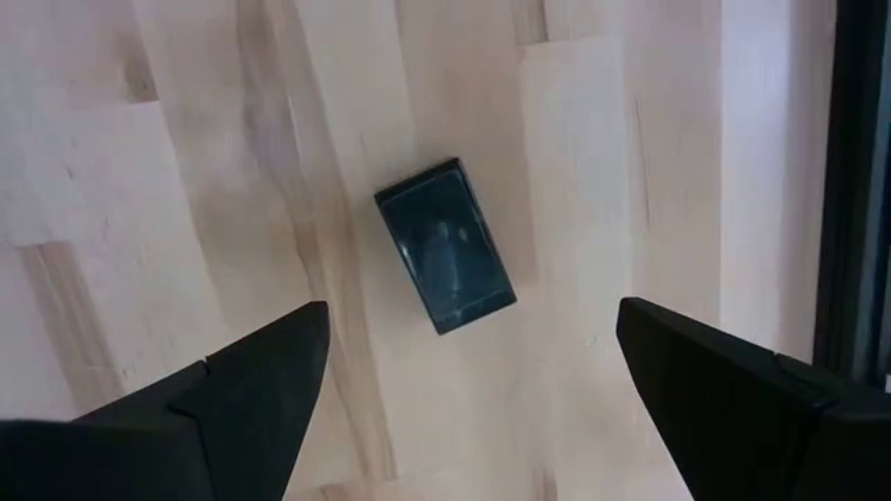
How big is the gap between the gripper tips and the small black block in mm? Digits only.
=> 63
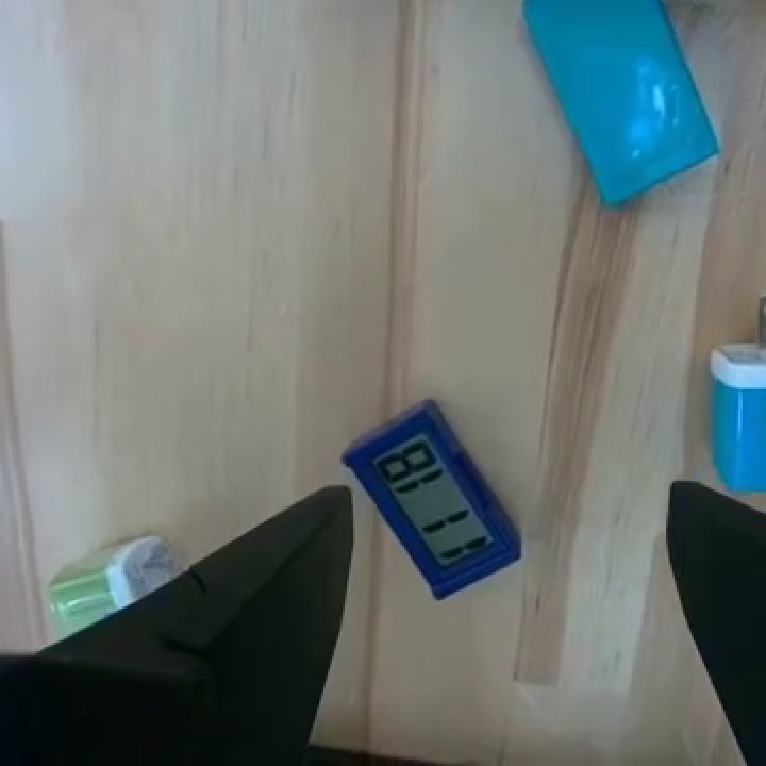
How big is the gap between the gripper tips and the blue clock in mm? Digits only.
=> 127
